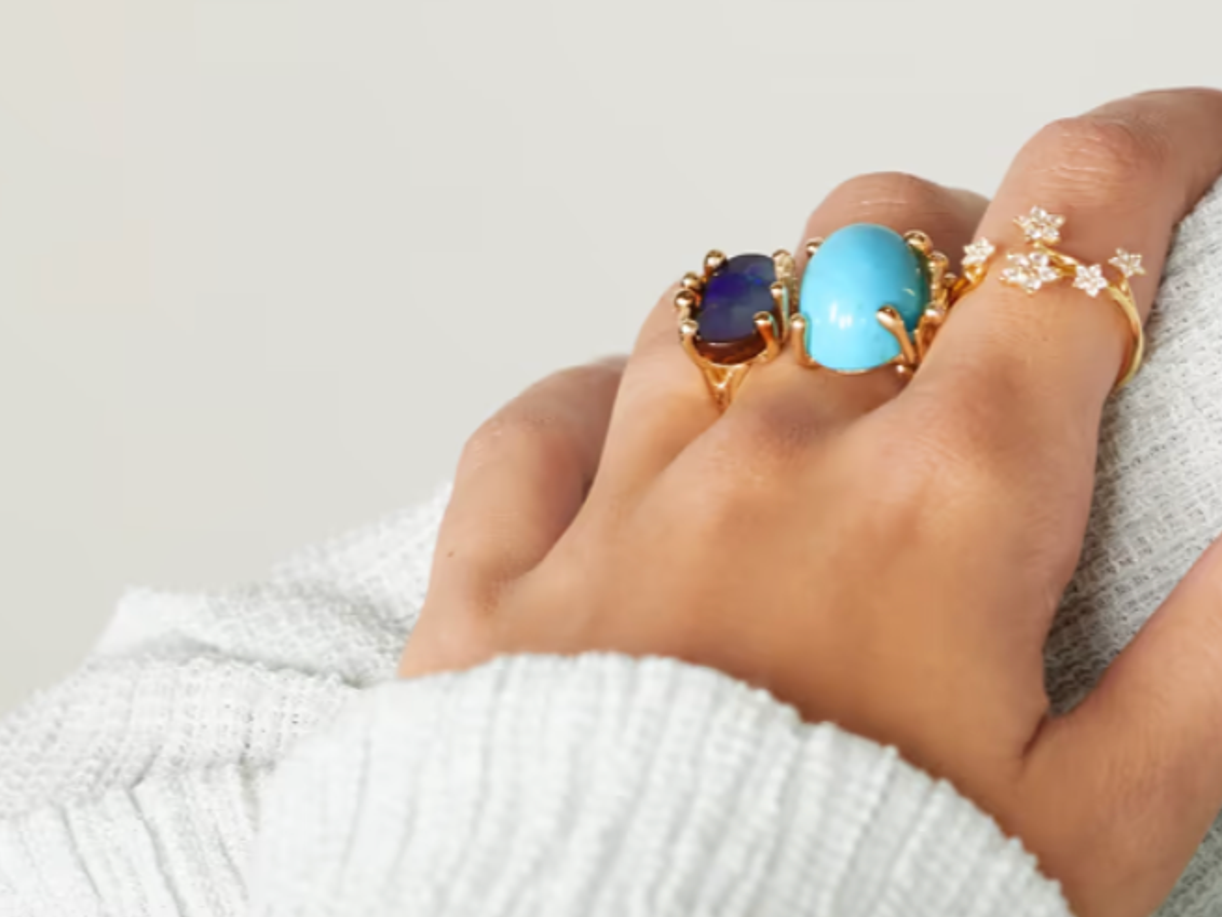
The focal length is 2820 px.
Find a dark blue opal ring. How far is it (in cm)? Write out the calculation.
Pixel: (734, 315)
Opposite edges: (710, 397), (760, 250)
Apparent span = √((760 − 710)² + (397 − 250)²) = 155 px
Actual span ≈ 1.7 cm
Distance from the camera = focal length × actual span ÷ apparent span = 2820 × 1.7 ÷ 155 = 30.9 cm
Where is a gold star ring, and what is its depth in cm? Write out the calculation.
Pixel: (1060, 267)
Opposite edges: (977, 239), (1142, 321)
Apparent span = √((1142 − 977)² + (321 − 239)²) = 184 px
Actual span ≈ 1.9 cm
Distance from the camera = focal length × actual span ÷ apparent span = 2820 × 1.9 ÷ 184 = 29.1 cm
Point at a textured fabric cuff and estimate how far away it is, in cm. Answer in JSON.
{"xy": [684, 856], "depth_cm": 25.3}
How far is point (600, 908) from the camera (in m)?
0.249
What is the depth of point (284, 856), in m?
0.270
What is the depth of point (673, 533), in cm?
28.6
